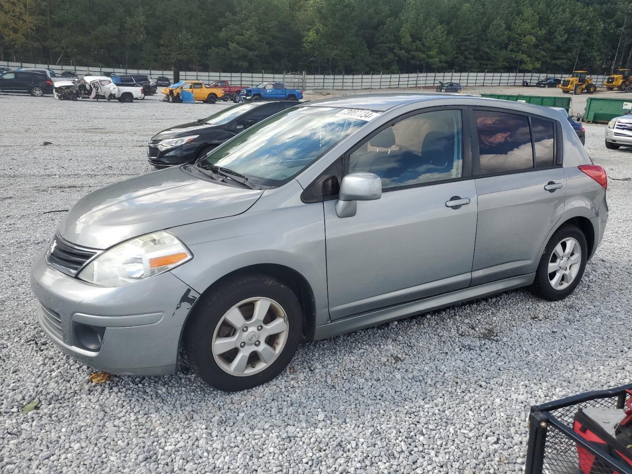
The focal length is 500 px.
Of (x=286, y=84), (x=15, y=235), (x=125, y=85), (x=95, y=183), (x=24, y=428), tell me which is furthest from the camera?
(x=286, y=84)

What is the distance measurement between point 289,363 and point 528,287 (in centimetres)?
252

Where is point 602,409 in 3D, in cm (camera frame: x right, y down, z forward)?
(113, 68, 197)

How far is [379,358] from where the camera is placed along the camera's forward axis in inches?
134

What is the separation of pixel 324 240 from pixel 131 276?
1.10 meters

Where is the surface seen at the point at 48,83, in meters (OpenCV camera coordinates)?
(-17.15, -9.82, 31.91)

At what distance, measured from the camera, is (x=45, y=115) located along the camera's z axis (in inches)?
798

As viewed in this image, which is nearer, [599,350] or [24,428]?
[24,428]

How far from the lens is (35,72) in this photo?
3159 centimetres

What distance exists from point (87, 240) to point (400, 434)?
2033 mm

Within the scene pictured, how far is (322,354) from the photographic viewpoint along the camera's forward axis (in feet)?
11.3

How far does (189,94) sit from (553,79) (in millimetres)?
52374

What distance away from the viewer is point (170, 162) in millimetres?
9352

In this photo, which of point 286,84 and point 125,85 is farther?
point 286,84

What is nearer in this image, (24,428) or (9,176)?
(24,428)

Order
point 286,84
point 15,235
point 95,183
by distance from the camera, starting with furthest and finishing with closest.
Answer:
point 286,84 > point 95,183 > point 15,235

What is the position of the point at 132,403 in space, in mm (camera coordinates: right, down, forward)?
(-1058, 962, 2875)

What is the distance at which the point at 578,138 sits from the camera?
4406 millimetres

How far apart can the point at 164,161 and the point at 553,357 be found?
7.78 metres

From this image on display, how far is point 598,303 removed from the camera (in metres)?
4.37

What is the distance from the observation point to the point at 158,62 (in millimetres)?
77062

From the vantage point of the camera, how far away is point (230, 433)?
2.65 metres

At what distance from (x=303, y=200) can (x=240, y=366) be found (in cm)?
104
